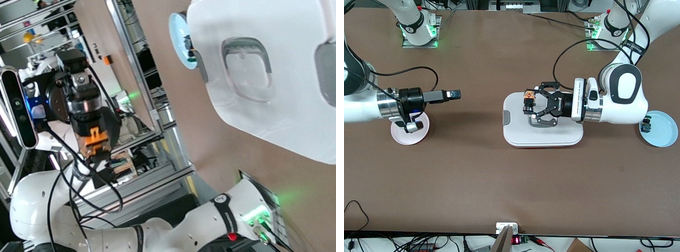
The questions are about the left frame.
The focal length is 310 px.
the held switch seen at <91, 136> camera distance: 47.7 centimetres
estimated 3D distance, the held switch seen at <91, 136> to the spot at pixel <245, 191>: 66.4 centimetres
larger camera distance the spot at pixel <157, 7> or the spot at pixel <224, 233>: the spot at pixel <157, 7>
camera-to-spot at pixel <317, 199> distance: 71.7 centimetres
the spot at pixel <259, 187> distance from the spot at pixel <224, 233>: 17.8 centimetres
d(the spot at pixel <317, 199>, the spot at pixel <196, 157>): 85.5 centimetres
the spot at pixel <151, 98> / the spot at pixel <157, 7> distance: 130.8 centimetres
